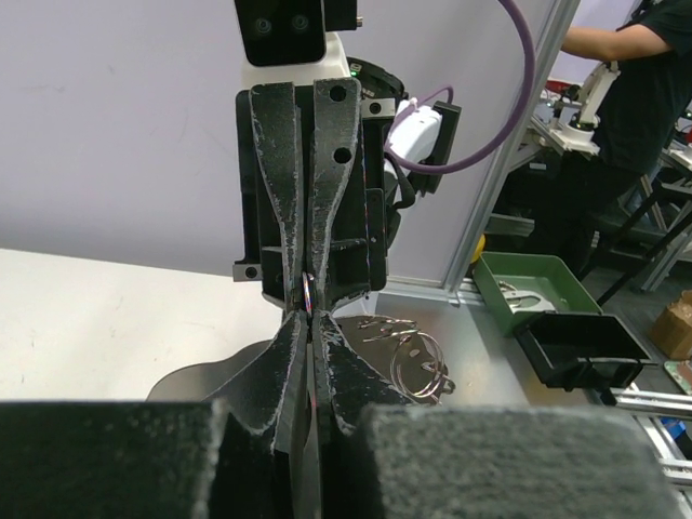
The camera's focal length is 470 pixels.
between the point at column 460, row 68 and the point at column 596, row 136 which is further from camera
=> the point at column 596, row 136
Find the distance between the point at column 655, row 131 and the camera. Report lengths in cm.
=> 174.7 cm
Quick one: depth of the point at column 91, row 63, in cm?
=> 70.2 cm
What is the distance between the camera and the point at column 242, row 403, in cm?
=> 7.6 cm
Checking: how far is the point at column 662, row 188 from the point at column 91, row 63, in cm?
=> 172.6 cm
